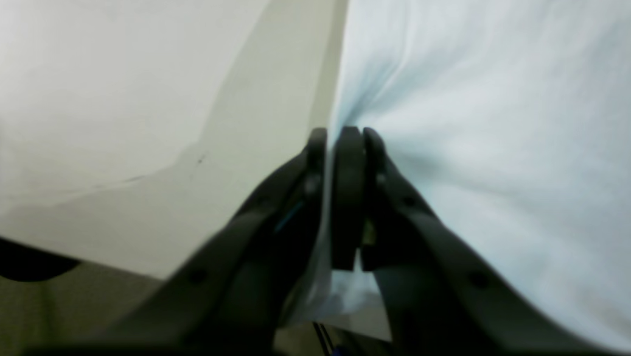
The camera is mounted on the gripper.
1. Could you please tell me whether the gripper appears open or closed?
The gripper appears closed, with its dark fingers together at the fabric.
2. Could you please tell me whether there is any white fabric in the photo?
Yes, there is white fabric in the photo.
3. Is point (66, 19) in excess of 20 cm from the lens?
Nope.
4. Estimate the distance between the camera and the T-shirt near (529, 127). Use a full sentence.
Along the camera's viewing axis, the T-shirt near (529, 127) is 15.7 cm out.
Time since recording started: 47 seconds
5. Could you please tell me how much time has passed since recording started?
47 seconds
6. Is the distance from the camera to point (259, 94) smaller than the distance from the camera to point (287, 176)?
Nope.
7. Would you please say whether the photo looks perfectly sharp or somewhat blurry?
The photo looks somewhat blurry, with soft detail.
